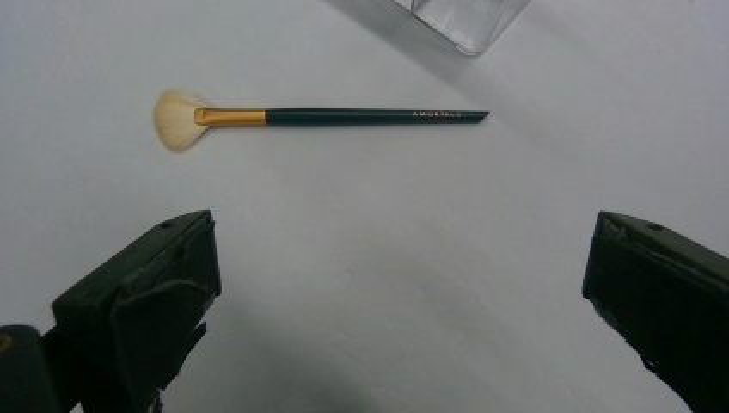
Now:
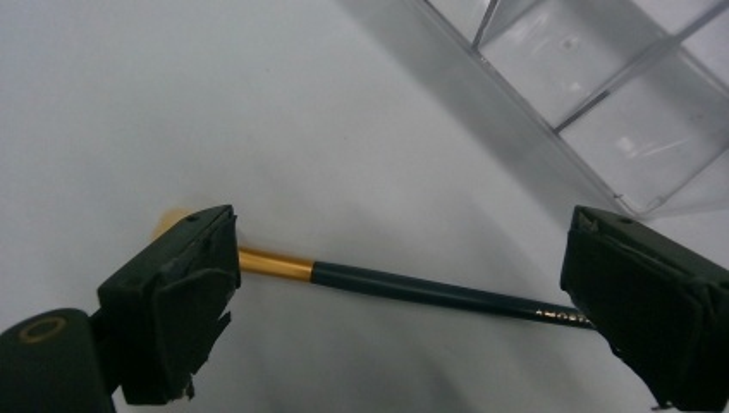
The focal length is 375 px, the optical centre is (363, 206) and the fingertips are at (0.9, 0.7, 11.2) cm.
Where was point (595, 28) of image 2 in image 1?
out of view
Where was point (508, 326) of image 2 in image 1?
[402, 132]
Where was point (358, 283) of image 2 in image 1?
[298, 117]
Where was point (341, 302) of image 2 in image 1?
[289, 136]
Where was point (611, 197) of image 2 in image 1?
[452, 46]
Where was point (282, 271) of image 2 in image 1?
[245, 119]
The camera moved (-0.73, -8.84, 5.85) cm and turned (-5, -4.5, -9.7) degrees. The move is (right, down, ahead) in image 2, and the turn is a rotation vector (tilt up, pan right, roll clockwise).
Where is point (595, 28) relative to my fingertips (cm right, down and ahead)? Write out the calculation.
Same point in image 1: out of view, so can't triangulate
Depth by eye ≈ 13.6 cm
Right of the camera = (x − centre x) × depth ÷ focal length = (595 − 363) × 13.6 ÷ 375 = 8.4 cm
Down from the camera = (y − centre y) × depth ÷ focal length = (28 − 206) × 13.6 ÷ 375 = -6.5 cm
From the fingertips = (right, down, depth) − fingertips = (8.4, -6.5, 13.6) − (0.9, 0.7, 11.2) = (7.5, -7.2, 2.4) cm
If I closed now, would that point be between the fingertips? no
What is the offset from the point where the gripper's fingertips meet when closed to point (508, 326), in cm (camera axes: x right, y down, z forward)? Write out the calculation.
Same point in image 1: (402, 132)
Lens distortion: small
With the camera's turn undone = (402, 132) rotated by (5, 4.5, 9.7) degrees = (448, 107)
Shift in y = 107 − 326 = -219 px
Pixels from centre = 107 − 206 = -99 px
Depth = (focal length × move down − pixels from centre × move ahead) ÷ shift = (375 × (-8.84) − (-99) × 5.85) ÷ (-219) = (-3315 − (-579.15)) ÷ (-219) = -2735.85 ÷ (-219) = 12.5 cm
Right of the camera = (x − centre x) × depth ÷ focal length = (508 − 363) × 12.5 ÷ 375 = 4.8 cm
Down from the camera = (y − centre y) × depth ÷ focal length = (326 − 206) × 12.5 ÷ 375 = 4.0 cm
From the fingertips = (right, down, depth) − fingertips = (4.8, 4.0, 12.5) − (0.9, 0.7, 11.2) = (3.9, 3.3, 1.3) cm
If I closed now, would that point be between the fingertips? no
